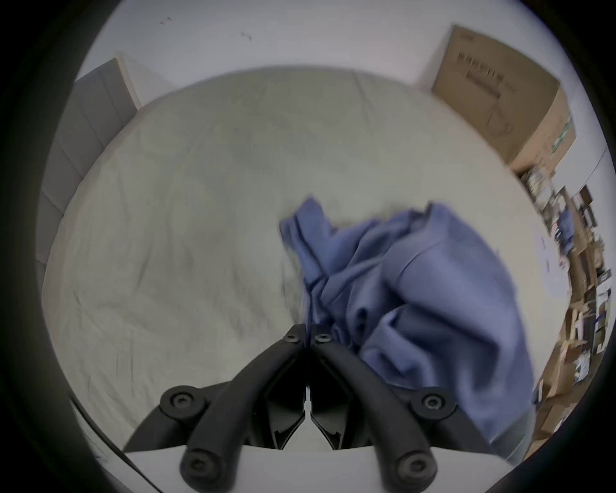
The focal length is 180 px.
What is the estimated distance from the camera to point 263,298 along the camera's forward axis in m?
0.15

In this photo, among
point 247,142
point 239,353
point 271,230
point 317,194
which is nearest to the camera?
point 239,353

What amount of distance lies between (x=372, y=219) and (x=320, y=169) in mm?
90

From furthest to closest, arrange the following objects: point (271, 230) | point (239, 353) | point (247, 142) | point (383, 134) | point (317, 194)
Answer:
1. point (383, 134)
2. point (247, 142)
3. point (317, 194)
4. point (271, 230)
5. point (239, 353)

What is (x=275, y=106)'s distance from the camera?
0.953 ft

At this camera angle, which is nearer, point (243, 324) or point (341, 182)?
point (243, 324)

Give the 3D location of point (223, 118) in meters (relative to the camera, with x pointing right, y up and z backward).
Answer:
(-0.165, 0.250, -0.272)

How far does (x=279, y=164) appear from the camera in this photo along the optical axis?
0.21 m

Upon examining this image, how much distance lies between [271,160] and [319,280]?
16.3 cm

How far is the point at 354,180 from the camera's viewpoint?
0.21 meters

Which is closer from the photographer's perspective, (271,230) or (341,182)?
(271,230)

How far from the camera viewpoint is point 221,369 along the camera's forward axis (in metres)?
0.12

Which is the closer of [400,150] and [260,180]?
[260,180]

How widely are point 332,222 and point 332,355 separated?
0.441ft

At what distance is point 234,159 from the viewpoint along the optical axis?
8.52 inches

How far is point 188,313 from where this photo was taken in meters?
0.14

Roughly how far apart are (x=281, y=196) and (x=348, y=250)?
92 millimetres

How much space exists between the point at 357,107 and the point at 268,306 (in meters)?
0.41

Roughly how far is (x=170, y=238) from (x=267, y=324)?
142 millimetres

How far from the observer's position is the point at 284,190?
0.20 meters

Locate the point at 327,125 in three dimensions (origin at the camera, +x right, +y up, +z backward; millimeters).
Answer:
(33, 206, -261)

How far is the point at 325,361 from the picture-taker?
0.07 m

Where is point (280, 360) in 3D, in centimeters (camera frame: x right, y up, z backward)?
(-1.2, -4.8, -6.7)
